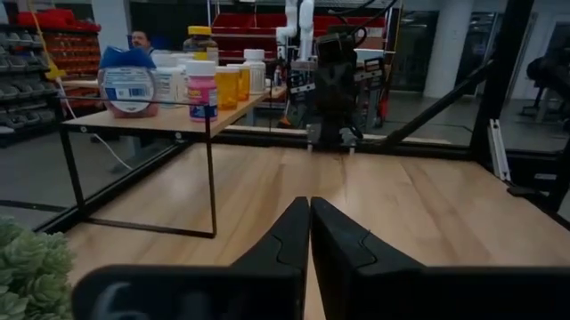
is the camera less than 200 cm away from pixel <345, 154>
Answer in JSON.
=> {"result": true}
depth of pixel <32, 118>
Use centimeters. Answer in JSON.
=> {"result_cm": 344.9}
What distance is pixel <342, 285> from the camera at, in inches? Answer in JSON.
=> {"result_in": 2.8}
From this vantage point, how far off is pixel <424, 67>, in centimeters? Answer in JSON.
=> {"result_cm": 529.2}
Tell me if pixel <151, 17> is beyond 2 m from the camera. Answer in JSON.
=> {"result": true}
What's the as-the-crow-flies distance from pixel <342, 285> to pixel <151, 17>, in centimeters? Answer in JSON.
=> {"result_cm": 553.6}
